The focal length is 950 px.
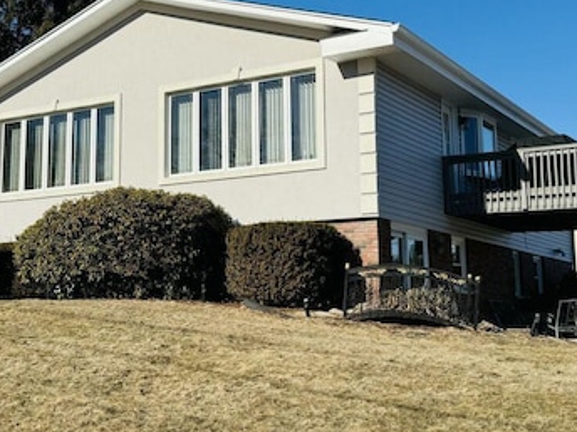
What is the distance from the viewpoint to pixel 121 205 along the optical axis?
15.9m

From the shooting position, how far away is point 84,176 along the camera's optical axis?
1903 cm

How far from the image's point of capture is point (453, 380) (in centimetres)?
912

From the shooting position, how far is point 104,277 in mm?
15829

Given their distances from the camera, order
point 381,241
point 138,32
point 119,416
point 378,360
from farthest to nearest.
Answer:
point 138,32 → point 381,241 → point 378,360 → point 119,416

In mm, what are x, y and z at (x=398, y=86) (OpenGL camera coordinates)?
(2010, 2385, -17384)

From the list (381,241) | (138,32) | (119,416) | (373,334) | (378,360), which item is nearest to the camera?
(119,416)

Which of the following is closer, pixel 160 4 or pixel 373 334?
pixel 373 334

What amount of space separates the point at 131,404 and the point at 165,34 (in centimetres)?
1147

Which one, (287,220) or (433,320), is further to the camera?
(287,220)

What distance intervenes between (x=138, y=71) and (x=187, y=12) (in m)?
1.56

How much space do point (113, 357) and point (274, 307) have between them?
555 centimetres

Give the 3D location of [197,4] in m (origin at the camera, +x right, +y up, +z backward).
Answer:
(-1.72, 3.99, -17.58)

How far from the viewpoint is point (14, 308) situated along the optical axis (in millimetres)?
12919

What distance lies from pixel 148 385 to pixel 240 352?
4.94ft

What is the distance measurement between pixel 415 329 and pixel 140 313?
3.70 meters

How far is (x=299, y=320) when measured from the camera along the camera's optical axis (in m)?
13.2

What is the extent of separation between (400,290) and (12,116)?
10.2 metres

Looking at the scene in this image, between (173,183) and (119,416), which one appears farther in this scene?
(173,183)

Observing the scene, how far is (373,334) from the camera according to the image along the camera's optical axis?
12092 mm

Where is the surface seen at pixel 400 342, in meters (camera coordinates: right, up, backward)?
(1.32, -1.50, -11.46)

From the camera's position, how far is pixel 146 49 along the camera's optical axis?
61.0 feet

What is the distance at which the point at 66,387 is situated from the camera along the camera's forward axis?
8.69 meters
